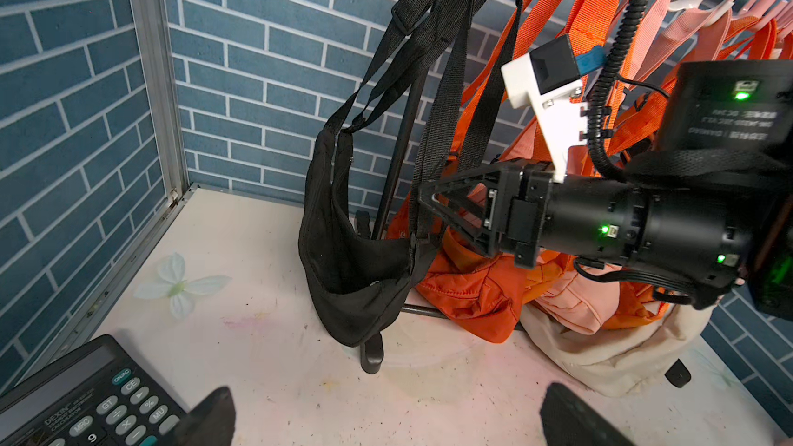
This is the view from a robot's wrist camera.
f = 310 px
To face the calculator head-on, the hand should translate 28.6 centimeters left and 20.7 centimeters down.
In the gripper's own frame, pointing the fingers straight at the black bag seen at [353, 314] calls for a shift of 4.1 centimeters left and 18.0 centimeters down.
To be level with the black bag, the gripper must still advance 21.6 centimeters.
